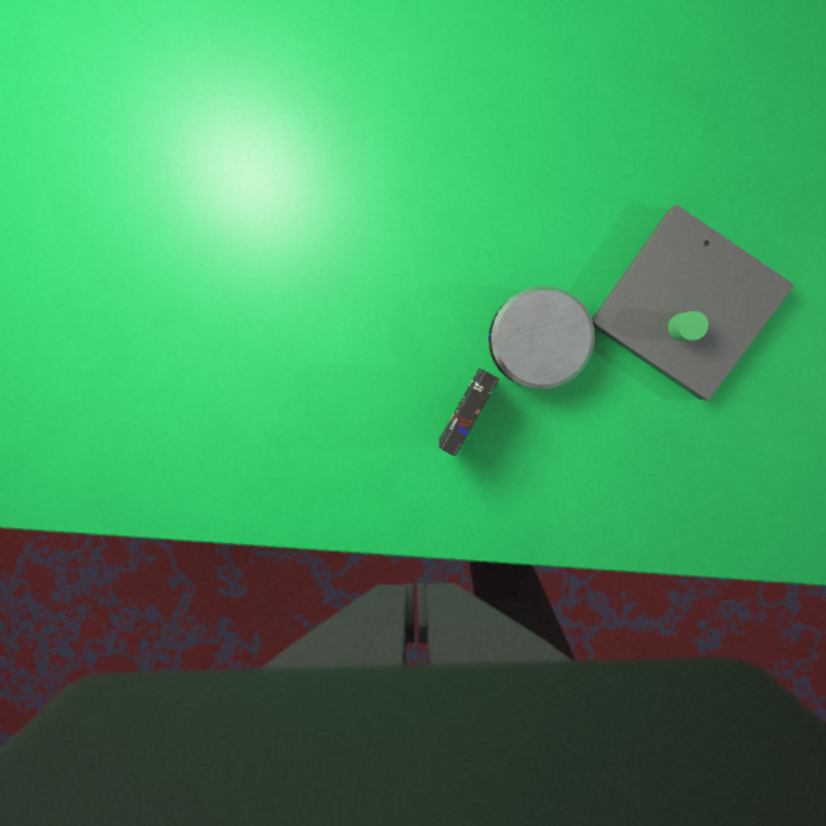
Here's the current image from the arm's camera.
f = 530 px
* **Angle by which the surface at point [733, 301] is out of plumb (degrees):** 90°
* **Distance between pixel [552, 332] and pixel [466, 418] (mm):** 100 millimeters
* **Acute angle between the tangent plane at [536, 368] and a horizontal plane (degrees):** 0°
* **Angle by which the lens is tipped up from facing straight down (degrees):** 6°
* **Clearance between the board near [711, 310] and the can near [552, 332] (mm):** 4 millimeters
